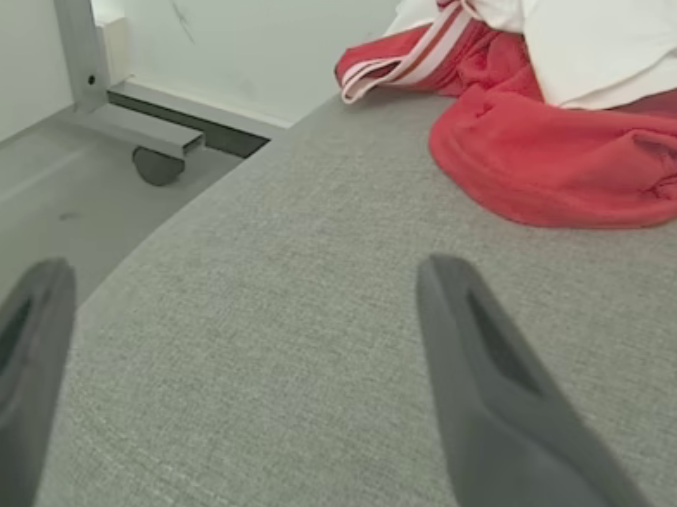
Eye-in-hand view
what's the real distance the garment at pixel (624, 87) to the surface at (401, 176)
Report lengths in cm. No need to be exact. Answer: roughly 10 cm
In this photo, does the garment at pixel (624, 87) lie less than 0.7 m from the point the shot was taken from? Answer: yes
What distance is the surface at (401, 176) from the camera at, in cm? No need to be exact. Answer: roughly 38 cm
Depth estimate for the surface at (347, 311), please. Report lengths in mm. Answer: roughly 310 mm
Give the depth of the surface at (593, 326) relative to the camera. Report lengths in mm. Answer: roughly 297 mm
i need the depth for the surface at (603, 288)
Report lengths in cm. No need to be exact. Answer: roughly 31 cm
